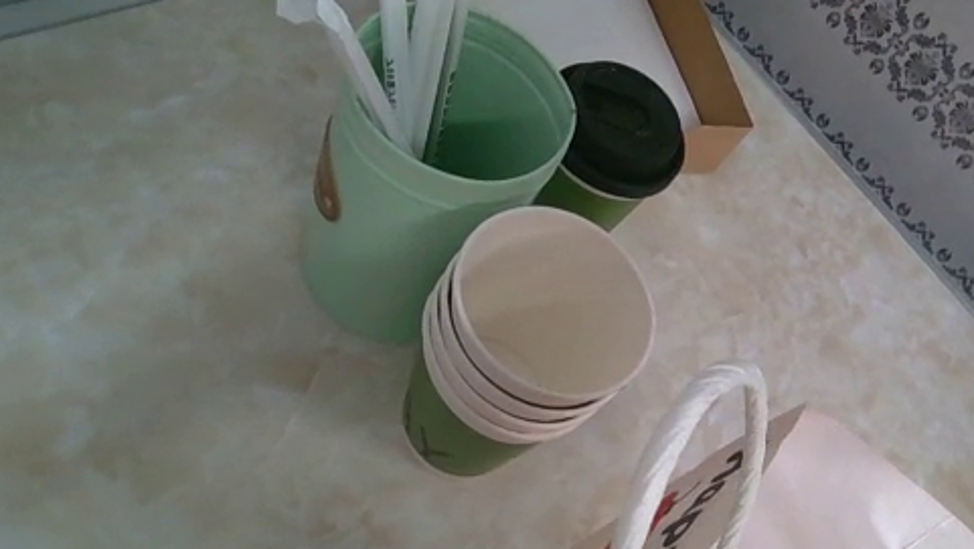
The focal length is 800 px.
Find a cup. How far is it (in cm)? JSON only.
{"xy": [391, 217], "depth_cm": 35.7}
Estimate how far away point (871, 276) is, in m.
0.665
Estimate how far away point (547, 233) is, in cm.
35.2
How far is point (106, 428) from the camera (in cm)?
37.6
